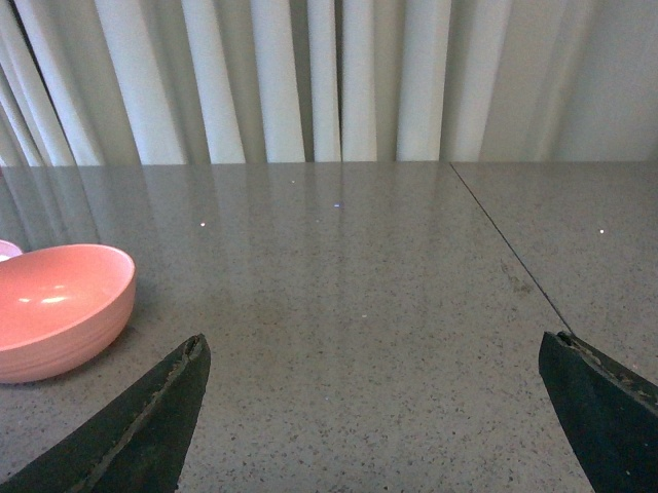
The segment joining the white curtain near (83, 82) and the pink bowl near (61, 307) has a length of 0.492 m.
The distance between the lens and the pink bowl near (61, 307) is 0.352 m.
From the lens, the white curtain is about 0.672 m away.
